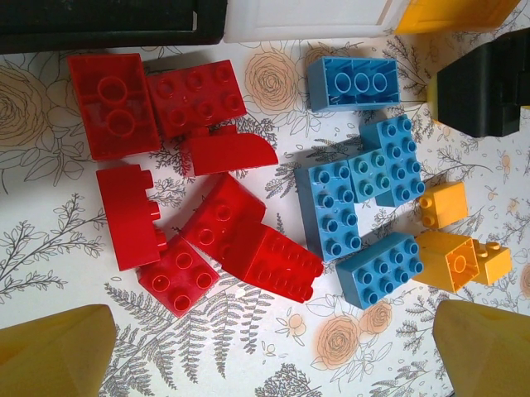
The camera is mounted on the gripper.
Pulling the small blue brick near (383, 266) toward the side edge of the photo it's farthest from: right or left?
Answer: Left.
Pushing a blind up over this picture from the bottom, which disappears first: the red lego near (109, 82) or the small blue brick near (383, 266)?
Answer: The small blue brick.
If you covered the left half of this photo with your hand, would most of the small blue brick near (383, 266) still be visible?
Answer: Yes.
